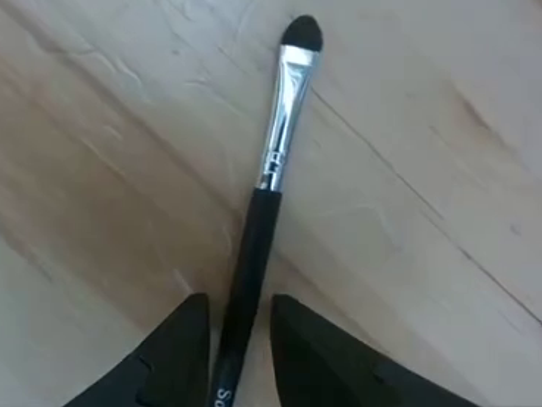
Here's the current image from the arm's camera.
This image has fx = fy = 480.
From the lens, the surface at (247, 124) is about 0.105m away.
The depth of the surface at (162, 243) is 0.104m.
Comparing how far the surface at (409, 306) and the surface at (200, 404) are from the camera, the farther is the surface at (409, 306).
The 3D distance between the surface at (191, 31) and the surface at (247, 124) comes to 0.022m.
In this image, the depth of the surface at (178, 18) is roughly 0.099m.
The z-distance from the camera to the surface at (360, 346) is 0.080m.
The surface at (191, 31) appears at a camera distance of 0.100m.
